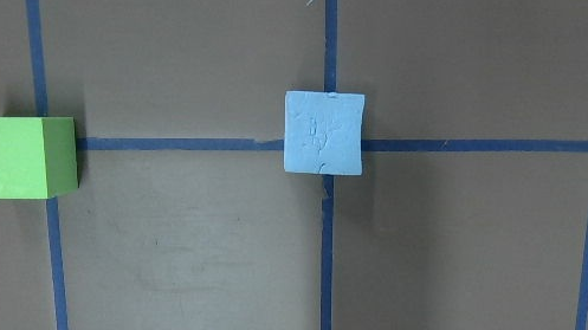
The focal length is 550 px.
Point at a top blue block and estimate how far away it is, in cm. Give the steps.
Position in the image: (323, 121)
Edges: (322, 172), (325, 92)
Size in the image = sqrt((325 - 322)^2 + (172 - 92)^2) = 80 px
Actual size: about 5.9 cm
Depth = focal length * actual size / size in the image = 550 * 5.9 / 80 = 40.6 cm
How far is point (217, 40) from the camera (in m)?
0.451
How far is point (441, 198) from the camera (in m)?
0.485
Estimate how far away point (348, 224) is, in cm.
48.7
